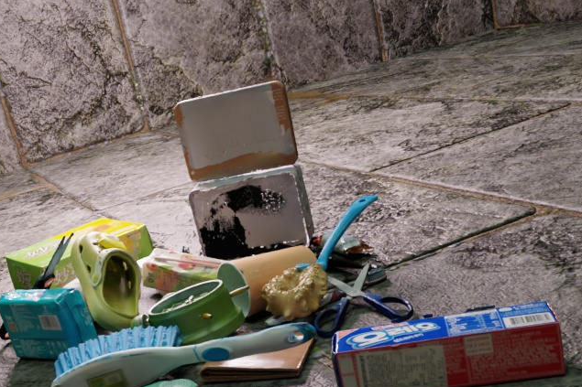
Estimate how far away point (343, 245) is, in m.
1.23
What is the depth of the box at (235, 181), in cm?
131.5
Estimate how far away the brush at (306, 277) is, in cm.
107.8
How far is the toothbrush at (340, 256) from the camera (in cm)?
119.5
